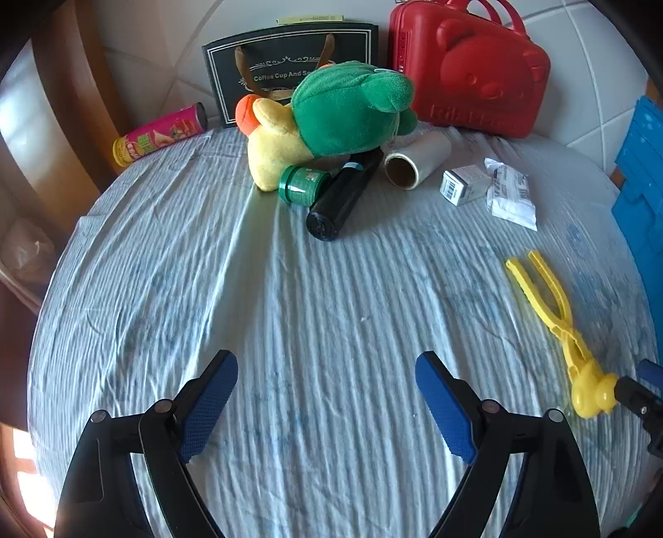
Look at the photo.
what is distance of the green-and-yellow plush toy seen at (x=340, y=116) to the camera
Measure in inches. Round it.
7 in
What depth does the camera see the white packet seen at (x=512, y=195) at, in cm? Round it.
24 cm
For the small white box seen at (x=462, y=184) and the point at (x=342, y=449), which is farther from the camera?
the small white box seen at (x=462, y=184)
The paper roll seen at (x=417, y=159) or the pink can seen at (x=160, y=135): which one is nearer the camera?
the paper roll
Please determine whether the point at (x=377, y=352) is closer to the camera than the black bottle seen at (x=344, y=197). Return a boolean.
true
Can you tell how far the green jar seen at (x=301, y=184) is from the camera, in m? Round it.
0.23 m
